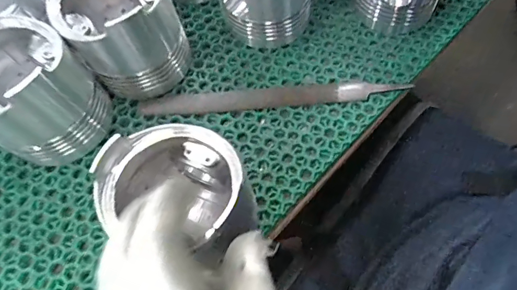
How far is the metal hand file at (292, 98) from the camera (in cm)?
36.0
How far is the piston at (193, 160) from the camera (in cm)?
27.3
